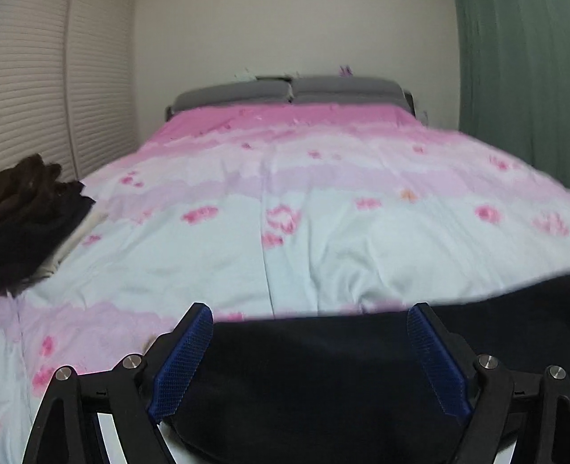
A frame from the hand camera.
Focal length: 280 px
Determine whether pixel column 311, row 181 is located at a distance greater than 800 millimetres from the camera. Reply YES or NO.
NO
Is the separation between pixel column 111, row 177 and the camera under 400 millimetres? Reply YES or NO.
NO
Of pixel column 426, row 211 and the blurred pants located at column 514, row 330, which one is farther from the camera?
pixel column 426, row 211
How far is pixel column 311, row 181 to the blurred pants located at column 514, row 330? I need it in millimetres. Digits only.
431
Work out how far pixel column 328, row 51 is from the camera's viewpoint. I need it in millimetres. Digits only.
1845
